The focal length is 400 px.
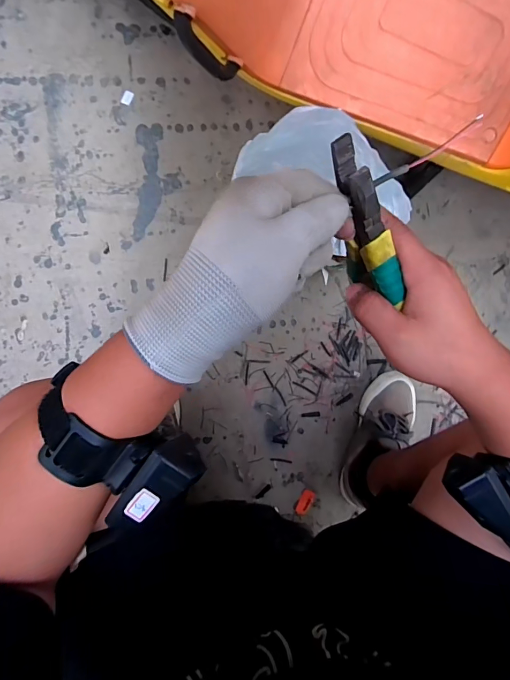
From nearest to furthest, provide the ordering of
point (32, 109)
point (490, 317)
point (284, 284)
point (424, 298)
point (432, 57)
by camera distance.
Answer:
point (284, 284) → point (424, 298) → point (432, 57) → point (32, 109) → point (490, 317)

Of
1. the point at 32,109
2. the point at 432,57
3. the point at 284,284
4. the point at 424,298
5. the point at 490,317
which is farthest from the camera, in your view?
the point at 490,317

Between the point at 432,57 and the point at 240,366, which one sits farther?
the point at 240,366

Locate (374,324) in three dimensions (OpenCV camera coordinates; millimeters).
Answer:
(83, -11, 280)

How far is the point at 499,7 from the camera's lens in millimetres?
535

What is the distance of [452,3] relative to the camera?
0.535 meters

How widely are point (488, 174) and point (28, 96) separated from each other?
839mm

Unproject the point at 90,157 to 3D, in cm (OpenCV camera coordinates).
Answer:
(-32.1, -35.7, 78.3)

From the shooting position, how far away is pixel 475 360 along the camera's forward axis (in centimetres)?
27.2

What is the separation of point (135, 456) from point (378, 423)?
1.855 ft

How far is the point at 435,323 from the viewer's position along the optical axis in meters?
0.263

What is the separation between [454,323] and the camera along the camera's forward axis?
26.1 cm

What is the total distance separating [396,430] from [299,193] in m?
0.607

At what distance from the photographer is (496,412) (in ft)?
0.916

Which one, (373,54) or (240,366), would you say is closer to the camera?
(373,54)

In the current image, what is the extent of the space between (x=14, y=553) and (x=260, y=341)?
0.598m

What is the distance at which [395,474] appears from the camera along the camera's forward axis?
1.880ft

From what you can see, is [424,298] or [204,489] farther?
[204,489]

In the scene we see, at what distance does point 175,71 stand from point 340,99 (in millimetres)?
394

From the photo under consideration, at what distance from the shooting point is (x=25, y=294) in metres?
0.768

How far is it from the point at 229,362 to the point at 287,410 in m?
0.153

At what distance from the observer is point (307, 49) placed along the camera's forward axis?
0.572 meters

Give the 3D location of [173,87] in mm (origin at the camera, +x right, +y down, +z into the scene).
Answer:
(-161, -503, 797)
